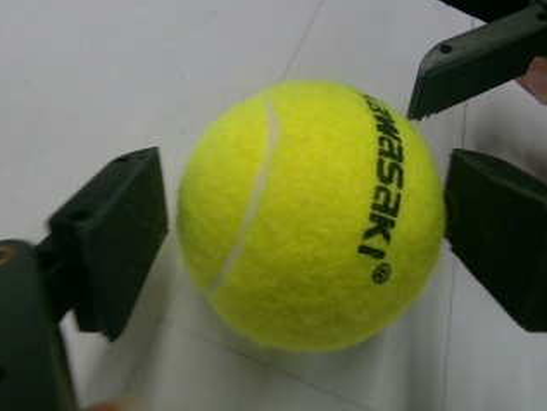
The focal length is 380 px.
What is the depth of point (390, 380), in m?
0.119
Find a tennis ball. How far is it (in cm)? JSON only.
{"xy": [311, 208], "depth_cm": 6.7}
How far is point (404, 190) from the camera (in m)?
0.072
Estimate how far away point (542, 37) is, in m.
0.109
